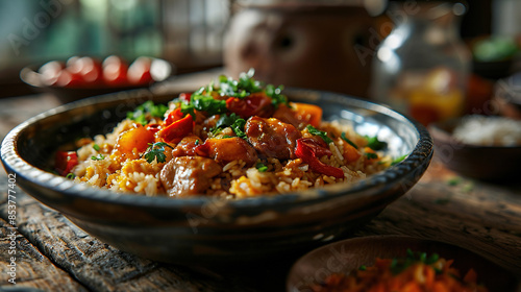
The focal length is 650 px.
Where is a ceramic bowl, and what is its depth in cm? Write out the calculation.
Position in the image: (92, 89)
Edges: (22, 80), (171, 75)
Span in the image = √((171 - 22)² + (80 - 75)²) = 149 px
Real span ≈ 14.1 cm
Distance = focal length · real span / span in the image = 650 · 14.1 / 149 = 61.5 cm
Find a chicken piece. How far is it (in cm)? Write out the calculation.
Position in the image: (189, 175)
Edges: (162, 183), (221, 167)
Span in the image = √((221 - 162)² + (183 - 167)²) = 61 px
Real span ≈ 3.1 cm
Distance = focal length · real span / span in the image = 650 · 3.1 / 61 = 33.0 cm
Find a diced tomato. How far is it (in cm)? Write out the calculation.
Position in the image: (250, 105)
Edges: (226, 105), (272, 106)
Span in the image = √((272 - 226)² + (106 - 105)²) = 46 px
Real span ≈ 2.7 cm
Distance = focal length · real span / span in the image = 650 · 2.7 / 46 = 38.2 cm
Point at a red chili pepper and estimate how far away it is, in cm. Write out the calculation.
Position in the image: (314, 155)
Edges: (297, 140), (341, 177)
Span in the image = √((341 - 297)² + (177 - 140)²) = 57 px
Real span ≈ 3.1 cm
Distance = focal length · real span / span in the image = 650 · 3.1 / 57 = 35.4 cm
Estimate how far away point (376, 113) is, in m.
0.426
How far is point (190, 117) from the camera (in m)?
0.369
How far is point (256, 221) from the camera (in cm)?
27.5
